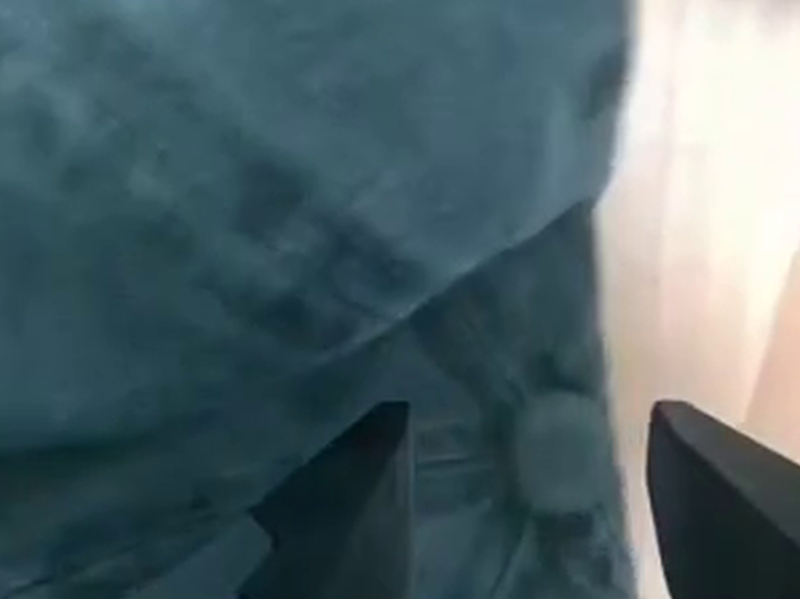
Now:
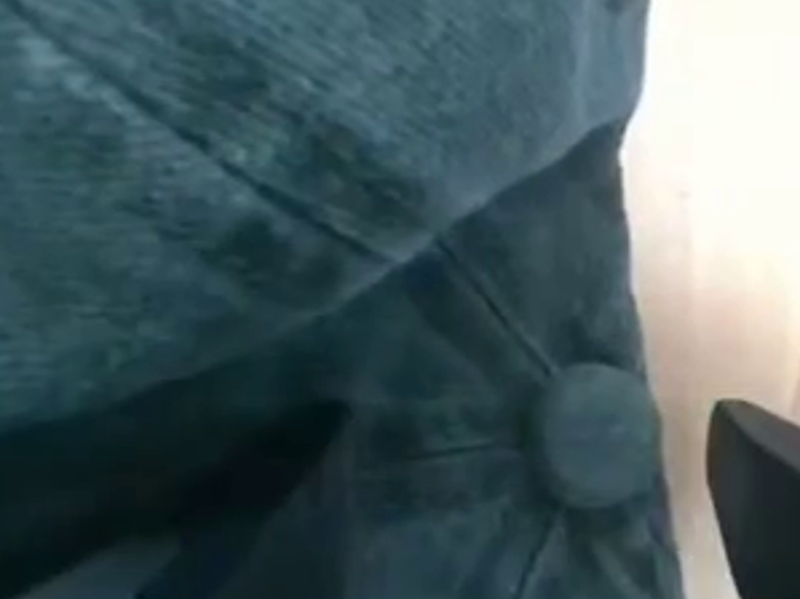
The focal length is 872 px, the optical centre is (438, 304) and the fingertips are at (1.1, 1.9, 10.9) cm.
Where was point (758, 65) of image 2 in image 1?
[727, 133]
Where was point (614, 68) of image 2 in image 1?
[586, 158]
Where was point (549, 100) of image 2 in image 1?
[526, 194]
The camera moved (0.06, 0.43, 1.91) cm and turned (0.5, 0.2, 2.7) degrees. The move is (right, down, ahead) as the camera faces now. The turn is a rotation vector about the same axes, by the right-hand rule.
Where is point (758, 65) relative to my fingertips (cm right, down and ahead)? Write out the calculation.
Same point in image 1: (727, 133)
Lens distortion: small
Without the rotation = (727, 133) rotated by (-0.5, -0.2, -2.7) degrees = (715, 128)
Disparity in y = 128 - 65 = 63 px
Pixels from centre = 128 - 304 = -176 px
Depth = (focal length × move down - pixels from centre × move ahead) / disparity = (872 × 0.43 - (-176) × 1.91) / 63 = (374.96 - (-336.16)) / 63 = 711.12 / 63 = 11.3 cm
Right of the camera = (x - centre x) × depth / focal length = (758 - 438) × 11.3 / 872 = 4.1 cm
Down from the camera = (y - centre y) × depth / focal length = (65 - 304) × 11.3 / 872 = -3.1 cm
From the fingertips = (right, down, depth) - fingertips = (4.1, -3.1, 11.3) - (1.1, 1.9, 10.9) = (3.0, -5.0, 0.4) cm
Between the fingers? no
